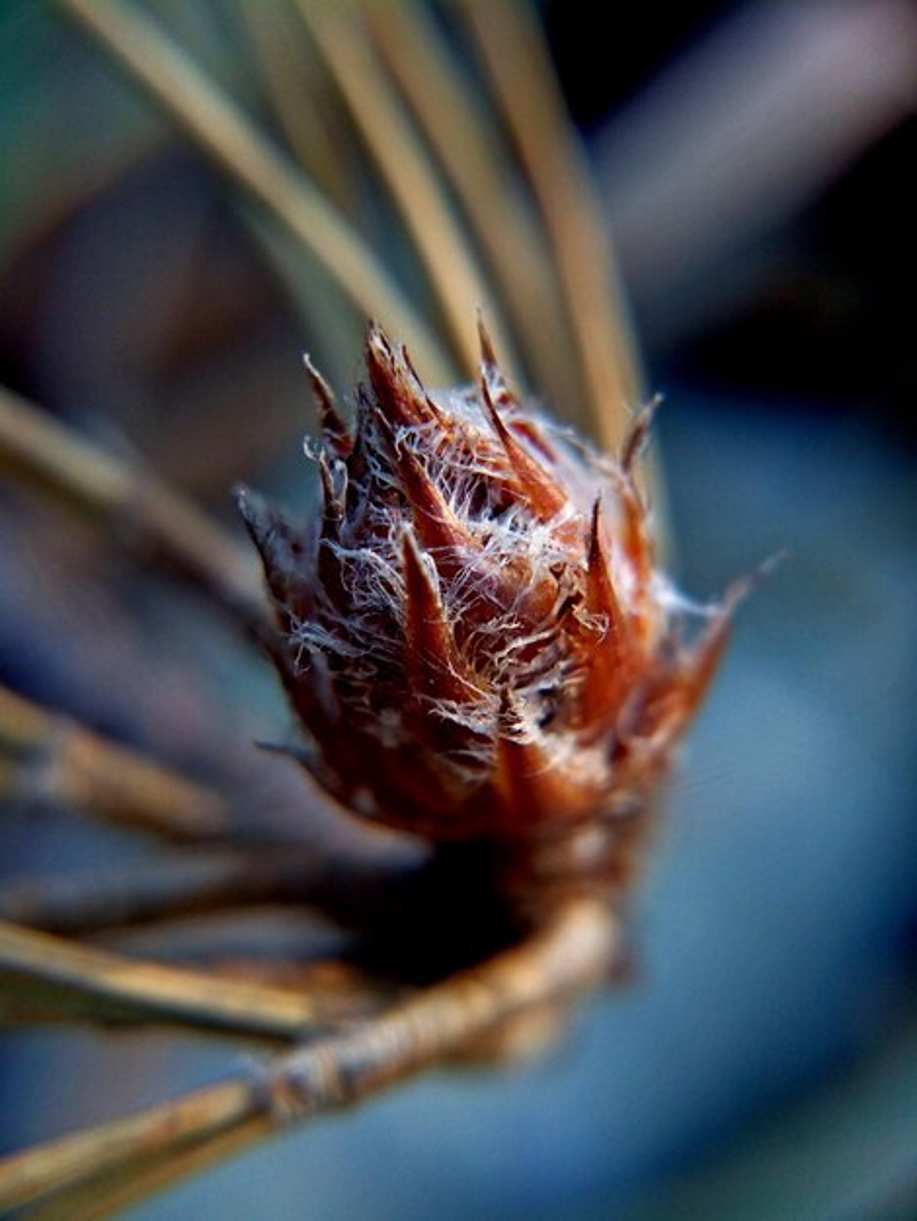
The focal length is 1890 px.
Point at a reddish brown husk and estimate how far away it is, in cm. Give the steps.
Position in the image: (480, 617)
Edge pixels: (367, 340), (613, 866)
Size in the image = sqrt((613 - 367)**2 + (866 - 340)**2) = 581 px
Physical size ~ 1.2 cm
Depth = focal length * physical size / size in the image = 1890 * 1.2 / 581 = 3.9 cm
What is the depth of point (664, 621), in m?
0.04
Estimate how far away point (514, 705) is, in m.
0.04
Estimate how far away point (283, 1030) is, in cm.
4.8
